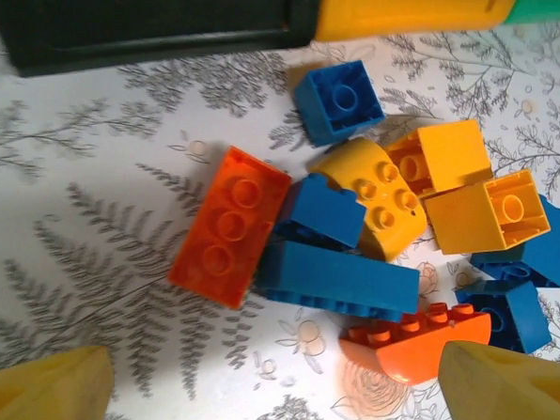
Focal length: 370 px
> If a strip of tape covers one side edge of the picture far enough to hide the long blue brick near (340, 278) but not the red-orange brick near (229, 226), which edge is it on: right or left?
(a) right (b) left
(a) right
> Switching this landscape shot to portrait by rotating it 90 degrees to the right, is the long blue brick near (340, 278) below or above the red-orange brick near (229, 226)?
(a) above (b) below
(b) below
